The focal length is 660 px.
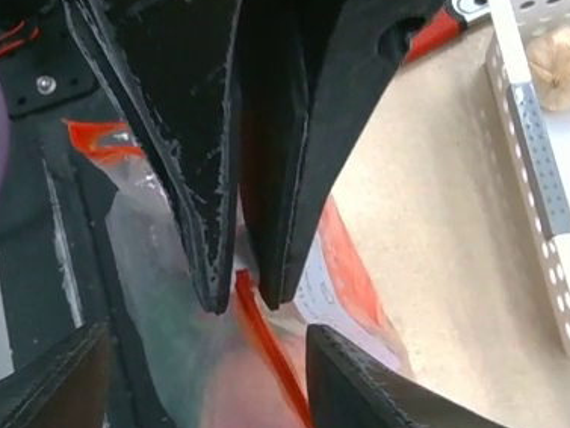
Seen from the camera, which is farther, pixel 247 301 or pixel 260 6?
pixel 247 301

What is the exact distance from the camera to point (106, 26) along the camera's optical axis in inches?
3.12

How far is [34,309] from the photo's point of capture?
413 millimetres

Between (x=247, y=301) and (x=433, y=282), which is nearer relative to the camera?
(x=247, y=301)

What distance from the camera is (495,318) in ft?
1.307

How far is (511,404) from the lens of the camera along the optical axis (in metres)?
0.387

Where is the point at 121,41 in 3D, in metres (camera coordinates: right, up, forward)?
(-0.021, 0.022, 0.082)

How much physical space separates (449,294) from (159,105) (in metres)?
0.333

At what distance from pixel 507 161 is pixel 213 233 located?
33.0cm

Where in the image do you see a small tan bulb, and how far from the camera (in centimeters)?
(569, 67), 38.3 centimeters

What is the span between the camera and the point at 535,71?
0.394m

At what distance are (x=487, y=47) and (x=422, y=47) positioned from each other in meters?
0.042

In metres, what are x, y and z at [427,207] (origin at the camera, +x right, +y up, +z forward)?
(0.086, 0.004, 0.417)

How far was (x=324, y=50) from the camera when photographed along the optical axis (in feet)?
0.320

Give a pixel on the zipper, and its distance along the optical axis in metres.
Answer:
(274, 353), 0.161 metres

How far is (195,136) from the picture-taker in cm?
10.5

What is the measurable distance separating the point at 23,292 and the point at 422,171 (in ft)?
0.879

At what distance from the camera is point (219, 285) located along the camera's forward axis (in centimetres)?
14.2

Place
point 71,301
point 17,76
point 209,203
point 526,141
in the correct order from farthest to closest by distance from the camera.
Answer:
point 17,76
point 71,301
point 526,141
point 209,203
